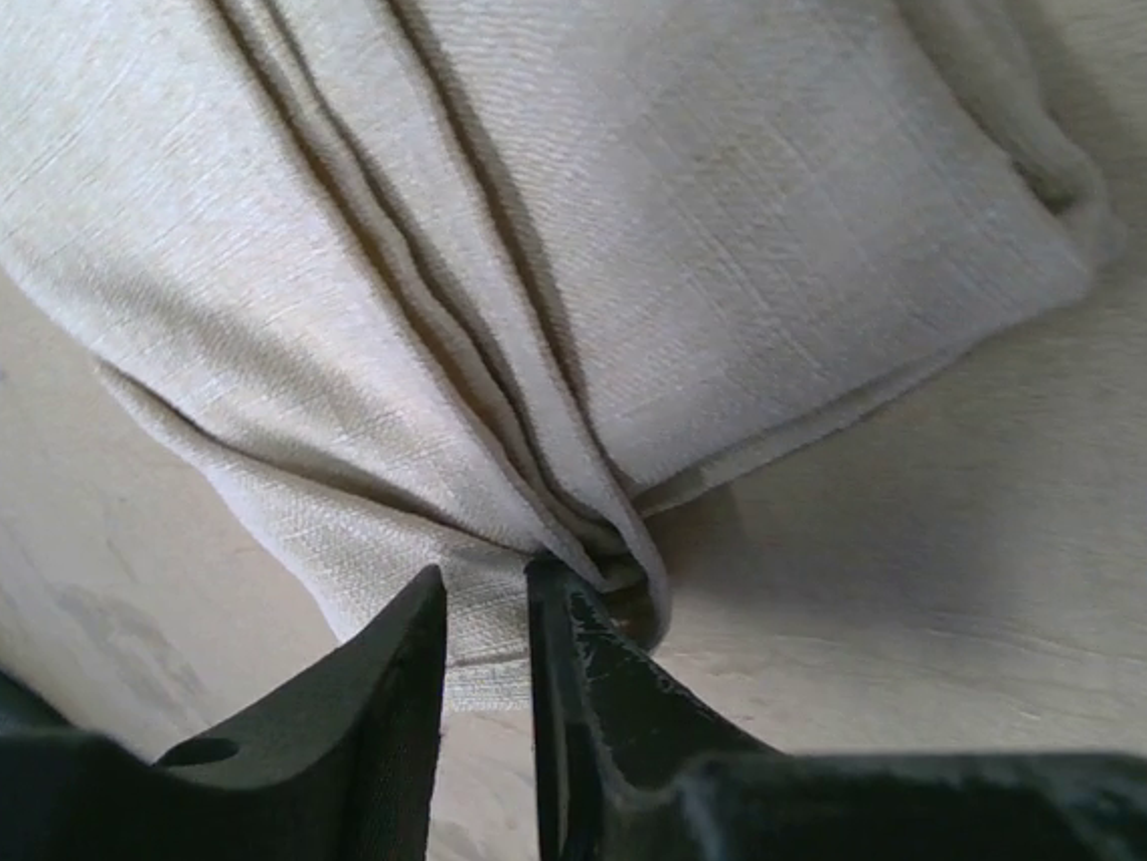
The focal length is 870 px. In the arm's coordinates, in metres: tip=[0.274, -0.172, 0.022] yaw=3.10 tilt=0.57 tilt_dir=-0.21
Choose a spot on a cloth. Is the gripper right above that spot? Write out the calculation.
Cloth: pixel (500, 222)
Going straight down, the gripper lands at: (501, 576)
Gap right in the picture ≈ -0.002 m
Gap up in the picture ≈ 0.066 m
Picture right, in the arm's axes = (cos(yaw), sin(yaw)) = (cos(3.10), sin(3.10)) = (-0.999, 0.042)
Picture up, in the arm's axes = (-sin(yaw), cos(yaw)) = (-0.042, -0.999)
Move = gap right × picture right + gap up × picture up = -0.002 × (-0.999, 0.042) + 0.066 × (-0.042, -0.999) = (-0.001, -0.066) m
Target = tip + move = (0.274, -0.172) + (-0.001, -0.066) = (0.273, -0.238) m
Length of the move = √((-0.001)² + (-0.066)²) = 0.066 m
Lined up (within 0.02 m)? 0.066 ≥ 0.02, so no
